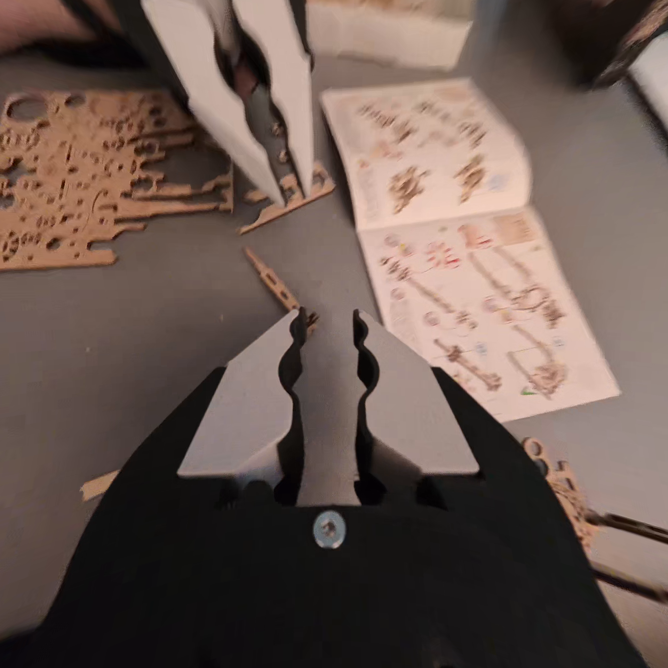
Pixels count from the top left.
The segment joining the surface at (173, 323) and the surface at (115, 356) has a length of 1.5 inches.
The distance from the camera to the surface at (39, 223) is 7.8 inches.
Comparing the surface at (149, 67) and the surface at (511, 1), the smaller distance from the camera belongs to the surface at (149, 67).
